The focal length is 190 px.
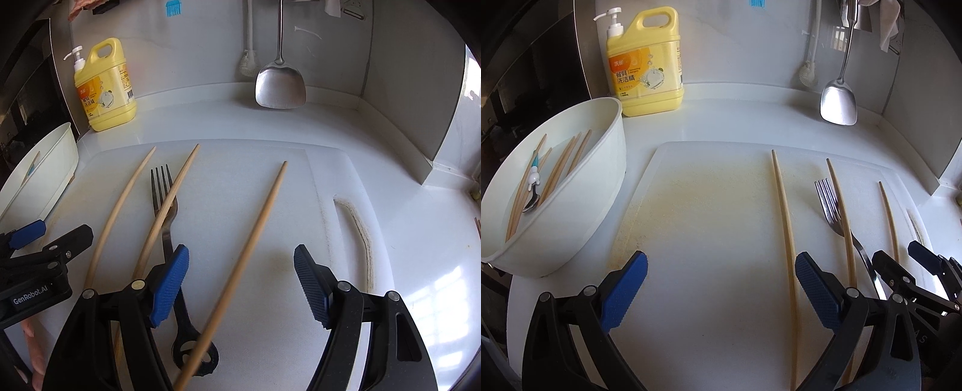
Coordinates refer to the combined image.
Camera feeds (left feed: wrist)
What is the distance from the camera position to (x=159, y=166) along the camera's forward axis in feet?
0.639

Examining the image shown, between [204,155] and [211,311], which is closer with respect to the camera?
[211,311]

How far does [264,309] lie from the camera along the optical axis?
0.102m

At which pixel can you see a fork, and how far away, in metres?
(173,210), 0.150 metres

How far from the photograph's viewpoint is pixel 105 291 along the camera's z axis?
10.4cm

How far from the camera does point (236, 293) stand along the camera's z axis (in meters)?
0.109

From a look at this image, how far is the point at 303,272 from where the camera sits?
0.316ft

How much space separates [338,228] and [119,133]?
40.4 centimetres

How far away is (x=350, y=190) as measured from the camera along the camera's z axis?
0.164 m

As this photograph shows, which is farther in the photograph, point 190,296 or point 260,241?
point 260,241

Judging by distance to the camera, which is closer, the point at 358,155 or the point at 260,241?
the point at 260,241

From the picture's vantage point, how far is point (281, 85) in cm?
27.4

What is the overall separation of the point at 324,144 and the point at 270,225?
0.544ft

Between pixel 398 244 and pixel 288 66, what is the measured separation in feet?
1.061

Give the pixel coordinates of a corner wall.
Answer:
(421, 106)

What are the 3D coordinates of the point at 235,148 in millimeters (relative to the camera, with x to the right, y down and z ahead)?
(-7, -66, 209)

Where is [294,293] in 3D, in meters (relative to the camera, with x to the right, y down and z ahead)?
(0.035, 0.057, 0.108)

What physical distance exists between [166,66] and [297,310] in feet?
1.570

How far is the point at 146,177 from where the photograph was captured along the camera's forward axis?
18.4 cm
